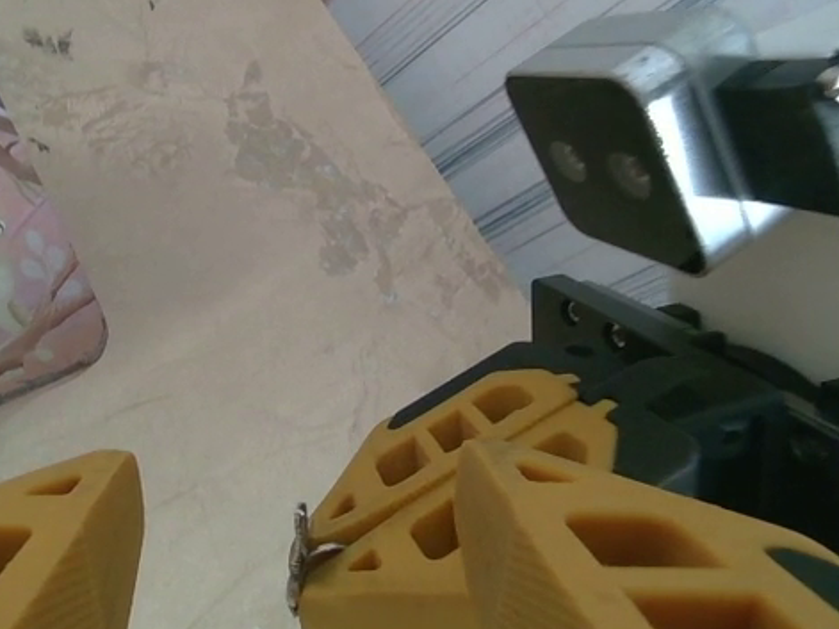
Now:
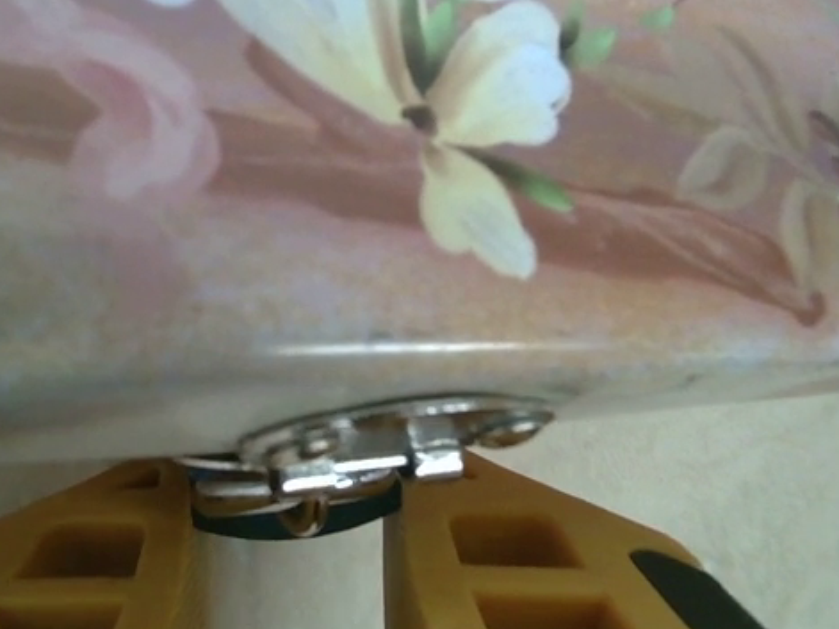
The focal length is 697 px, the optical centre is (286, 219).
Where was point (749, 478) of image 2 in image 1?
[33, 463]
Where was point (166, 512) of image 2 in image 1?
on the gripper
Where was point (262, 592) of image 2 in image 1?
out of view
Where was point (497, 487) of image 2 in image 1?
on the gripper
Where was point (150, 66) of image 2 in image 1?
out of view
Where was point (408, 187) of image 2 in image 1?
out of view
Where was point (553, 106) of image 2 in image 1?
out of view
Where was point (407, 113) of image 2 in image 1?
out of view
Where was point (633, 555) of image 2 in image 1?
on the gripper
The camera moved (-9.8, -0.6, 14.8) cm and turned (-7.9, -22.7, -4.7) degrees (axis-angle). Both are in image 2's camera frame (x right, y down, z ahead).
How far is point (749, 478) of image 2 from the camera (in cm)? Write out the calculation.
Match in image 1: (33, 463)
Lens distortion: small
Corrected for the turn = (33, 463) rotated by (7.9, 22.7, 4.7) degrees = (310, 339)
Shift in x = 310 - 749 = -439 px
Pixels from centre = 310 - 286 = 24 px
Depth = (focal length * move right - pixels from centre * move ahead) / shift = (697 * (-9.8) - 24 * 14.8) / (-439) = (-6830.6 - 355.2) / (-439) = -7185.8 / (-439) = 16.4 cm
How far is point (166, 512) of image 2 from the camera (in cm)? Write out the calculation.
Match in image 1: it moves with the camera, so can't triangulate
Depth by eye ~ 7.2 cm
